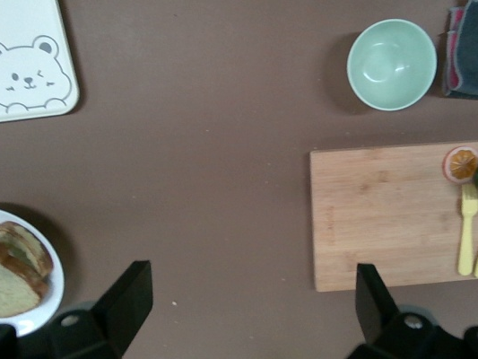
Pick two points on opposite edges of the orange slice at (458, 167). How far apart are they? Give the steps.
True span ≈ 5.7 cm
Opposite edges: (452, 180), (469, 146)
Apparent span = √((469 − 452)² + (180 − 146)²) = 38 px
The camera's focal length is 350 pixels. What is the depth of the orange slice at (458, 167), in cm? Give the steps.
Distance from the camera = focal length × true span ÷ apparent span = 350 × 5.7 ÷ 38 = 52.5 cm
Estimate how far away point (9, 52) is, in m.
0.489
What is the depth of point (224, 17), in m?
0.493
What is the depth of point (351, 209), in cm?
54.5
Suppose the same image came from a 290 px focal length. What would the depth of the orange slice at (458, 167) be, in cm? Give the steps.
Distance from the camera = focal length × true span ÷ apparent span = 290 × 5.7 ÷ 38 = 43.5 cm
